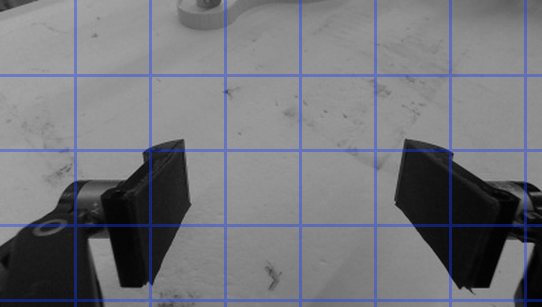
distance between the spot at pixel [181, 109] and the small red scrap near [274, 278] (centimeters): 13.3
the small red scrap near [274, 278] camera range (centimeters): 13.8
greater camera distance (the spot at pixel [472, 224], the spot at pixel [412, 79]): spot at pixel [412, 79]
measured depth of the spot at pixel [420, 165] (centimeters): 9.4
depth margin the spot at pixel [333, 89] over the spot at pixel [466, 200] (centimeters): 15.2
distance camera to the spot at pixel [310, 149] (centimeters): 18.8
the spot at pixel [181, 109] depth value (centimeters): 20.9
